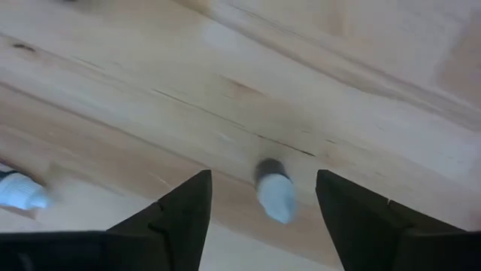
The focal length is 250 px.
Prompt: How far away is the small bottle seen at x=24, y=195 from the hand's fingertips (centimeters)? Roughly is fine. Number only.
Response: 14

